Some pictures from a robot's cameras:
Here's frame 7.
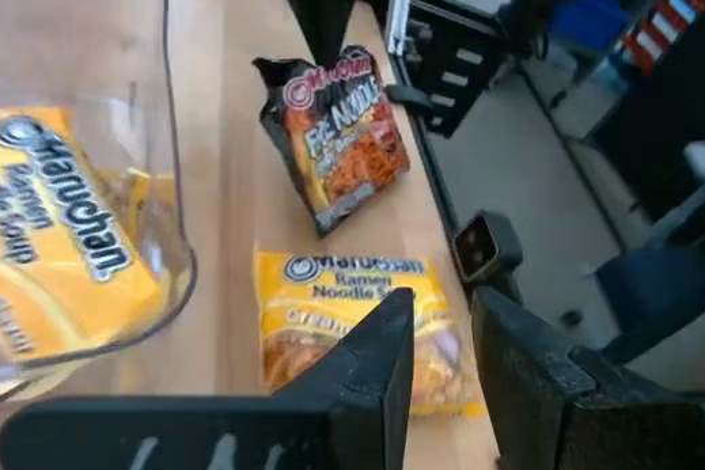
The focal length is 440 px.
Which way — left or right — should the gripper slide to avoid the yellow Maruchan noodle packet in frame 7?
Right
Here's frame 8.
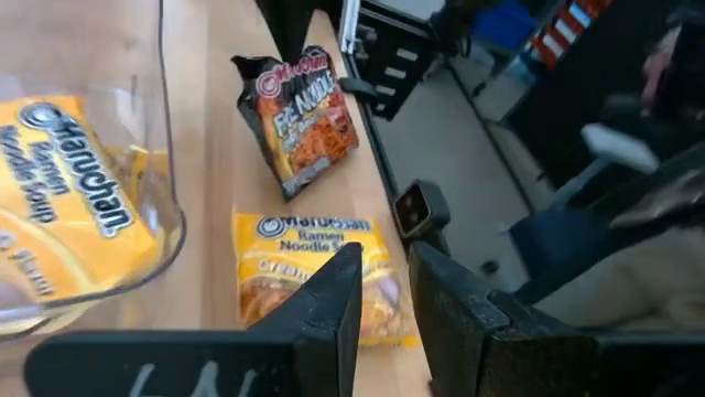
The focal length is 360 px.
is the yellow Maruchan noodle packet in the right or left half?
Left
